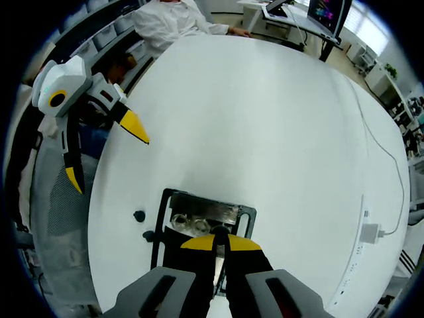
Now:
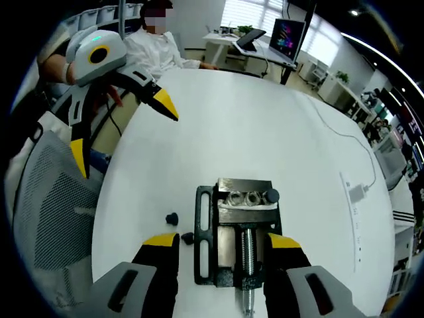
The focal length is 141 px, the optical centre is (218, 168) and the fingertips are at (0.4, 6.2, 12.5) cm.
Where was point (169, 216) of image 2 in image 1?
[137, 213]
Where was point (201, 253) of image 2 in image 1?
[159, 251]
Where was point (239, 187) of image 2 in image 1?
[190, 209]
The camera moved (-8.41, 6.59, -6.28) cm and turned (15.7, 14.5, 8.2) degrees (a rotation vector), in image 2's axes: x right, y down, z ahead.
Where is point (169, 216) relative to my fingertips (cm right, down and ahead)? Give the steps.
Match in image 1: (137, 213)
Lens distortion: too large to triangulate
Depth: about 18.5 cm
Right of the camera: about -7.0 cm
Down from the camera: about 7.0 cm
Offset = (right, down, depth) - fingertips = (-7.0, 7.0, 18.5) - (0.4, 6.2, 12.5) = (-7.4, 0.8, 6.0) cm
Between the fingers? no
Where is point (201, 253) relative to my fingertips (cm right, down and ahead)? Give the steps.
Match in image 1: (159, 251)
Lens distortion: too large to triangulate
Depth: about 17.2 cm
Right of the camera: about -2.4 cm
Down from the camera: about 12.0 cm
Offset = (right, down, depth) - fingertips = (-2.4, 12.0, 17.2) - (0.4, 6.2, 12.5) = (-2.8, 5.8, 4.7) cm
Between the fingers? no
